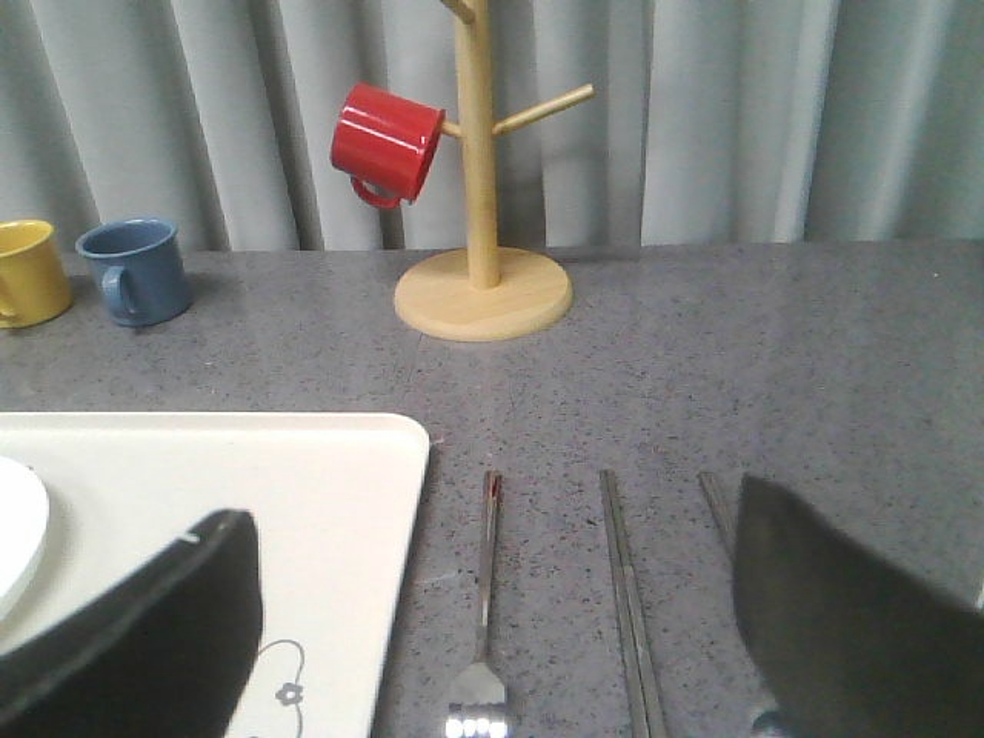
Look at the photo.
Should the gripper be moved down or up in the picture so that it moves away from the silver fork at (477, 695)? Up
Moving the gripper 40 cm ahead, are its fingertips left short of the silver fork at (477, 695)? Nope
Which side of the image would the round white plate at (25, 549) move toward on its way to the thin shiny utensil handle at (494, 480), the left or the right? Right
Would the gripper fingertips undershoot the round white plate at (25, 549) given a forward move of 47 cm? Nope
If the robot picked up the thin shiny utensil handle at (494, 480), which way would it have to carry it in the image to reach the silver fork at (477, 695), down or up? Down
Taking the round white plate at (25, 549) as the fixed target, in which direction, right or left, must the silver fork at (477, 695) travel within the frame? Left
